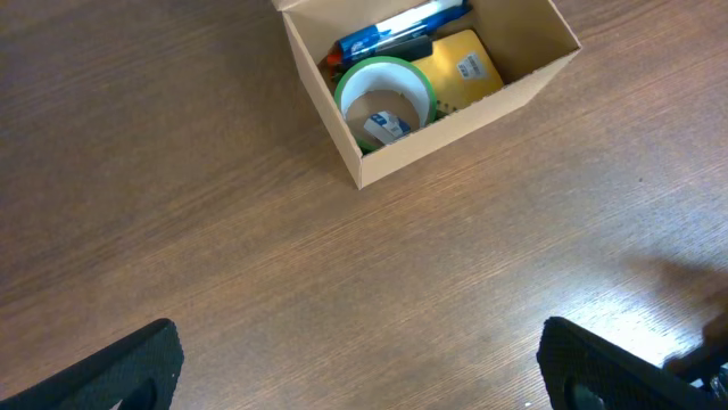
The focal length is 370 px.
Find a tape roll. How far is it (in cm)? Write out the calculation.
Location: (382, 73)
Edges: (338, 84), (435, 95)
Size in pixels = sqrt((435 - 338)^2 + (95 - 84)^2) = 98 px
Real size: about 8.6 cm
Depth = focal length * real size / size in pixels = 370 * 8.6 / 98 = 32.5 cm
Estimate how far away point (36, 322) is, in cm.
33.8
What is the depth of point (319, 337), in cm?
34.0
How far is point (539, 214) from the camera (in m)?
0.360
